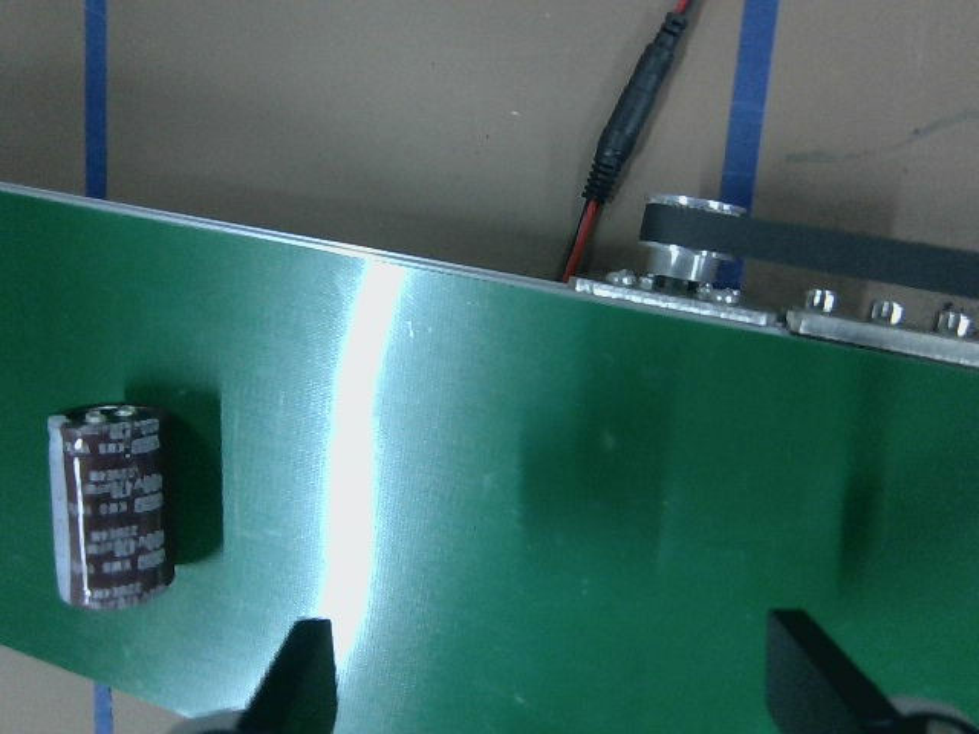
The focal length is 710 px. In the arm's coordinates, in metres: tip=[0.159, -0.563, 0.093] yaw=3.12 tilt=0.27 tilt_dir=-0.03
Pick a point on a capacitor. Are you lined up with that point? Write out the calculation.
Capacitor: at (110, 482)
Spot straight below the gripper: (564, 586)
Offset right in the picture ≈ -0.120 m
Offset up in the picture ≈ 0.026 m
Picture right, in the arm's axes = (cos(yaw), sin(yaw)) = (cos(3.12), sin(3.12)) = (-1.000, 0.022)
Picture up, in the arm's axes = (-sin(yaw), cos(yaw)) = (-0.022, -1.000)
Move = offset right × picture right + offset up × picture up = -0.120 × (-1.000, 0.022) + 0.026 × (-0.022, -1.000) = (0.119, -0.029) m
Target = tip + move = (0.159, -0.563) + (0.119, -0.029) = (0.278, -0.592) m
Length of the move = √(0.119² + (-0.029)²) = 0.122 m
Lined up (within 0.02 m)? 0.122 ≥ 0.02, so no
